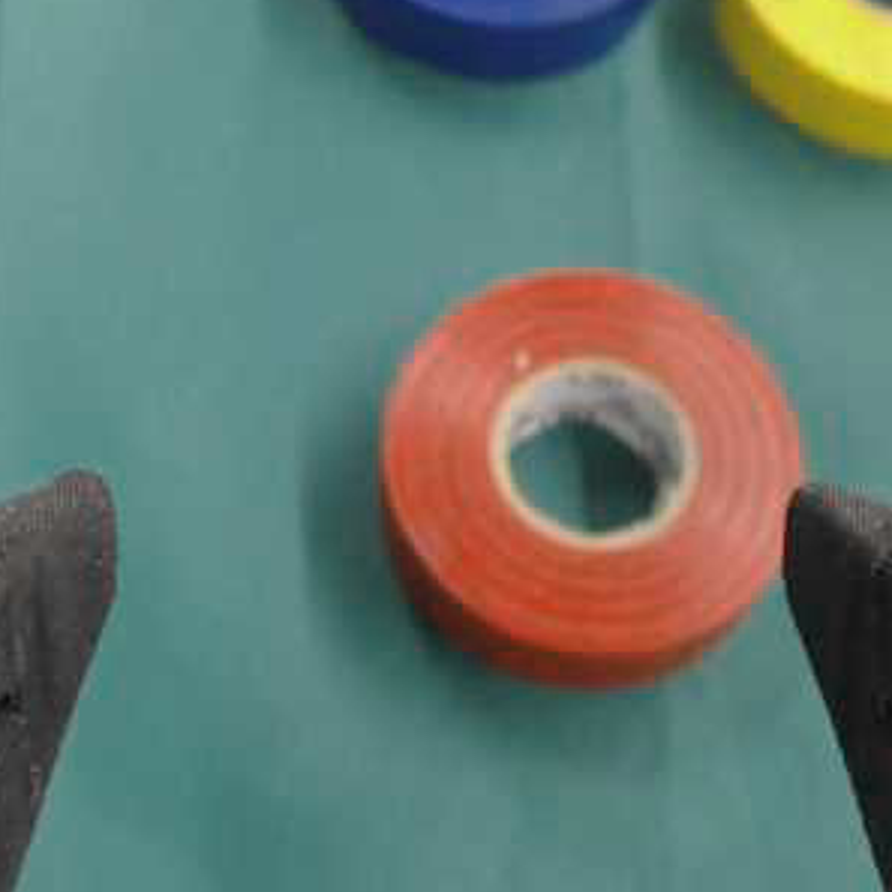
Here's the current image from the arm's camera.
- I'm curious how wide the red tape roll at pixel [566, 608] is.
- Around 7.3 cm, I'd say.
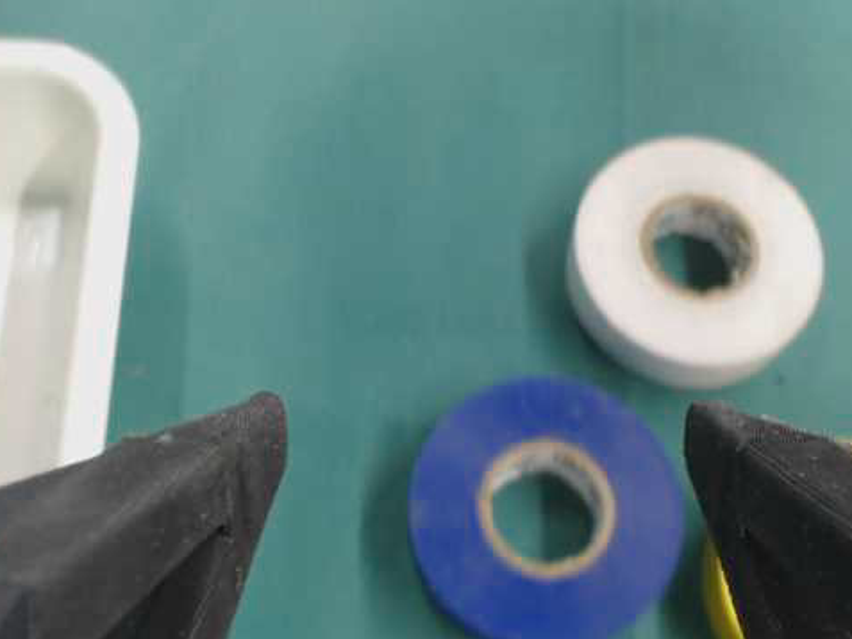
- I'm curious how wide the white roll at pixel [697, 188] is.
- Around 7.7 cm, I'd say.
